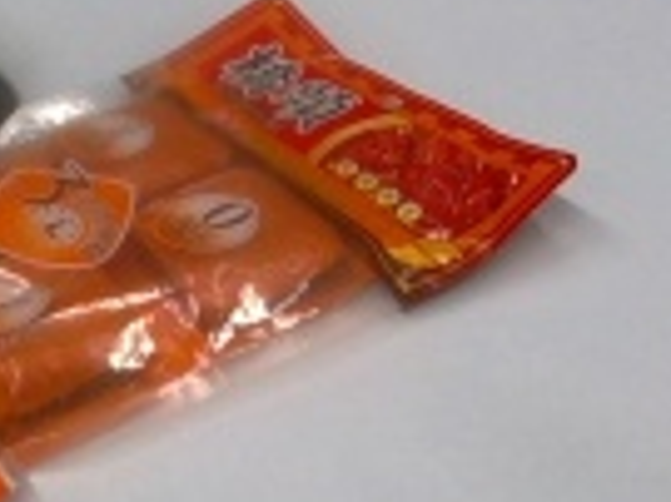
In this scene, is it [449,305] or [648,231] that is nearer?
[449,305]

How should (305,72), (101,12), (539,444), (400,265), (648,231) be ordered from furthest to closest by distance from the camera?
(101,12) → (305,72) → (648,231) → (400,265) → (539,444)

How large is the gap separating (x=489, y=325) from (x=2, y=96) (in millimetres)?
203

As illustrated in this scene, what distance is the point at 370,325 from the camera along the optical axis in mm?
368

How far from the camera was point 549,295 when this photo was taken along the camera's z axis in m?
0.38

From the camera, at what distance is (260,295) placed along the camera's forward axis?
1.211ft

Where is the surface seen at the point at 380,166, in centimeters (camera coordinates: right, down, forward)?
(1.5, -3.2, 41.4)

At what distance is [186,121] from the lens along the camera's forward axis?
449 millimetres

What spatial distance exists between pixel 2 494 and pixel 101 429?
1.45 inches

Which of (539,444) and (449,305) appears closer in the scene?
(539,444)

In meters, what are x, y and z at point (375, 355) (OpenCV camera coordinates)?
(0.011, 0.033, 0.357)

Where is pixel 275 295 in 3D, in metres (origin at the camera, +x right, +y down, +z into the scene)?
(-0.021, 0.015, 0.371)

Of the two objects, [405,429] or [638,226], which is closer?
[405,429]

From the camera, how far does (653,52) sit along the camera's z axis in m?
0.52

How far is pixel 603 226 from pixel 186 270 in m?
0.15

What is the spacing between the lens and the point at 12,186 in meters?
0.41

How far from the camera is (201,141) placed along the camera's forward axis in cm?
43.7

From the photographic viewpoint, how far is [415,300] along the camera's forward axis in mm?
378

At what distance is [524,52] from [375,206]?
0.16 meters

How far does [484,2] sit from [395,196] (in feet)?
0.64

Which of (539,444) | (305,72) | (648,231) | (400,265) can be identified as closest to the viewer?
(539,444)

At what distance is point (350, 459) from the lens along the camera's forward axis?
322mm

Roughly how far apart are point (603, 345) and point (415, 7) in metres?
0.24
